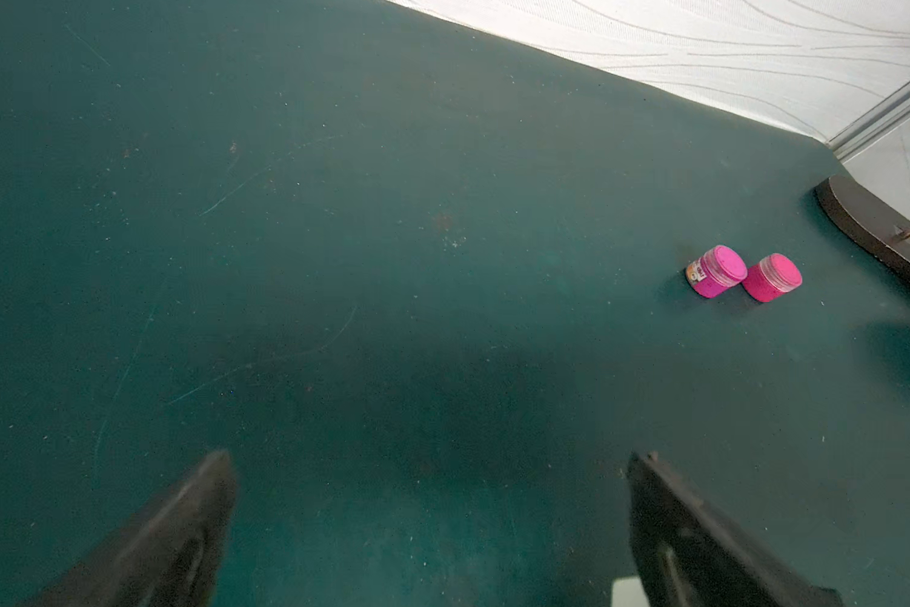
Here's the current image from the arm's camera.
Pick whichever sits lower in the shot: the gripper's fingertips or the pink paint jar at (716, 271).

In the shot, the gripper's fingertips appear lower than the pink paint jar at (716, 271).

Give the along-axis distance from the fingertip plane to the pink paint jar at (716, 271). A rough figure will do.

Something like 9 in.

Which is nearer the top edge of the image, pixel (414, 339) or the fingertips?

Pixel (414, 339) is closer to the top edge than the fingertips.

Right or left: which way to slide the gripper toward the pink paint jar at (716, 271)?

Right!

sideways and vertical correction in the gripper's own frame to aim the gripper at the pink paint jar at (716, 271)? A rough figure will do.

Move the gripper 10 in right and 3 in down.

